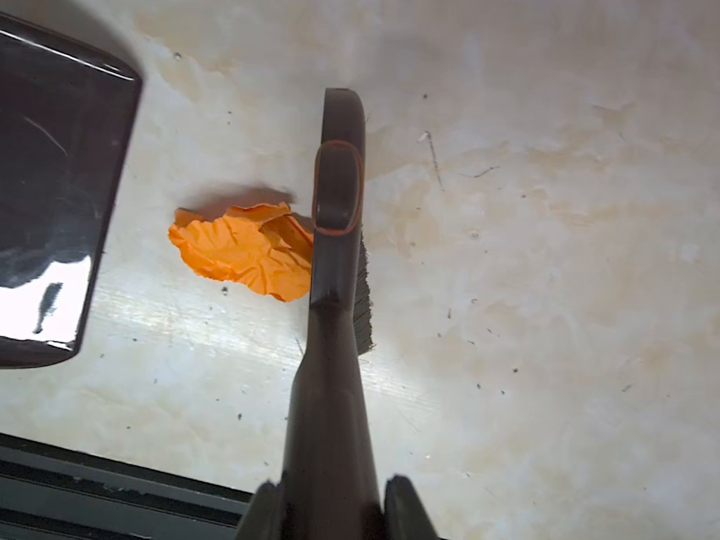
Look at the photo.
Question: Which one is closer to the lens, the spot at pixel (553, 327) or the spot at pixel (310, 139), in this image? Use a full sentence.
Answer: Between the spot at pixel (553, 327) and the spot at pixel (310, 139), the one that comes first in depth is the spot at pixel (310, 139).

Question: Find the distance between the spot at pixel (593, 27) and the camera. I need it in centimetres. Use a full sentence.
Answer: The depth at the spot at pixel (593, 27) is 27.0 cm.

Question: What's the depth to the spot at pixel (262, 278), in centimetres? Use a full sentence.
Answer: Along the camera's viewing axis, the spot at pixel (262, 278) is 25.3 cm out.

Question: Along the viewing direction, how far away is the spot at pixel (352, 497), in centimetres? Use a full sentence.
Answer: Looking through the camera, the spot at pixel (352, 497) is about 8.3 cm away.

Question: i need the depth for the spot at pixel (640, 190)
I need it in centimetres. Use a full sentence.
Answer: Along the camera's viewing axis, the spot at pixel (640, 190) is 29.8 cm out.

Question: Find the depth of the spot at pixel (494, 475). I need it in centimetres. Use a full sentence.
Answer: The spot at pixel (494, 475) has a depth from the camera of 33.0 cm.

